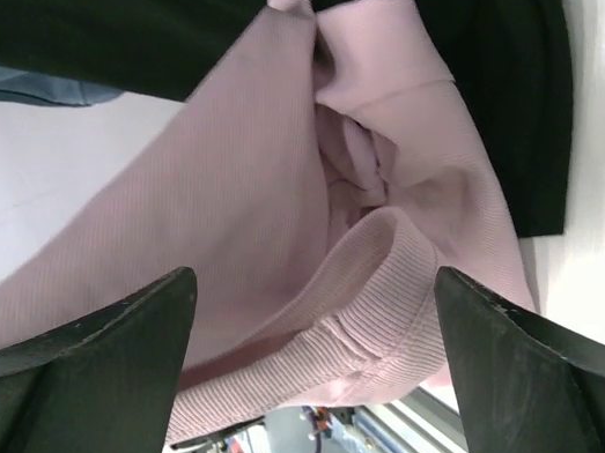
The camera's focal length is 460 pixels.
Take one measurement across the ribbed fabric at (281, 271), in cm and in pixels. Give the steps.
Real span ≈ 13.3 cm
Edges: (149, 146), (408, 390)
Apparent span = √((408 − 149)² + (390 − 146)²) = 356 px
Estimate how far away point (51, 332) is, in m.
0.090
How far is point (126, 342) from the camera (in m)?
0.093
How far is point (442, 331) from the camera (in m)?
0.142
